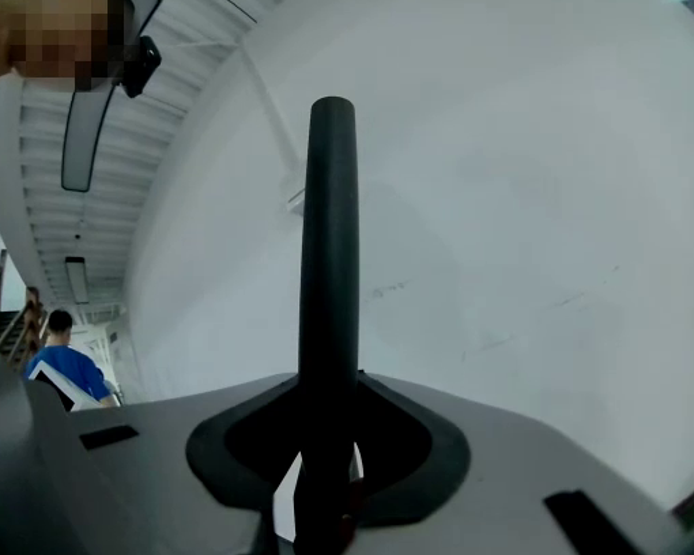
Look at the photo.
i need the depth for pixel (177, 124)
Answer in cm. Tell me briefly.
The depth of pixel (177, 124) is 97.0 centimetres.
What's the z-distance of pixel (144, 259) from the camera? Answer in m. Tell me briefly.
In camera coordinates, pixel (144, 259) has a depth of 1.246 metres.
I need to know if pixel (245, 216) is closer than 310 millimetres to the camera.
nope
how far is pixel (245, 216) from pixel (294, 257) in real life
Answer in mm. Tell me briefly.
The straight-line distance between pixel (294, 257) and pixel (245, 216) is 242 millimetres.
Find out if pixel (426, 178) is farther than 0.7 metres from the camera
nope
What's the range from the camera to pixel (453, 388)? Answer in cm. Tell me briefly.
In camera coordinates, pixel (453, 388) has a depth of 31.8 centimetres.
